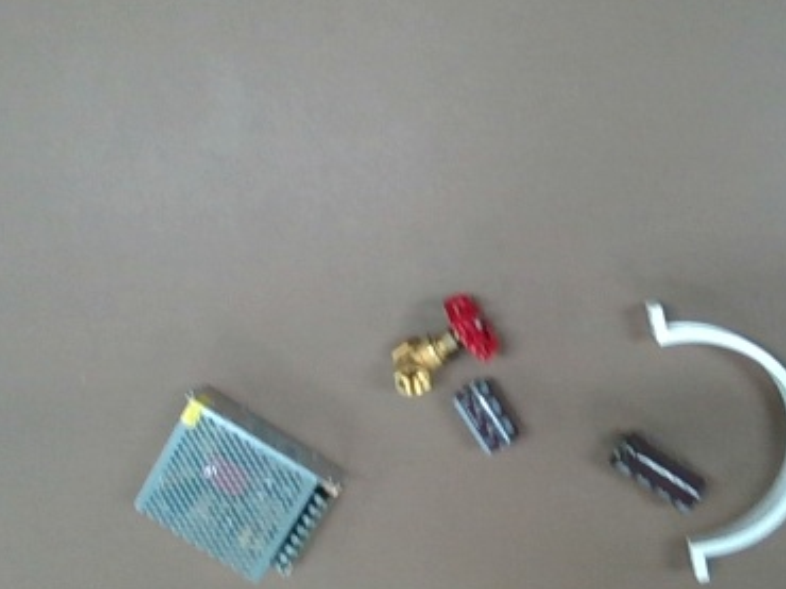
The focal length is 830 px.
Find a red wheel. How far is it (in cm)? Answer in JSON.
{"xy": [468, 324], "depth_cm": 55.6}
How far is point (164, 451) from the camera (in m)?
0.61
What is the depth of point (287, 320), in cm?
61.6
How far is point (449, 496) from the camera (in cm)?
62.0
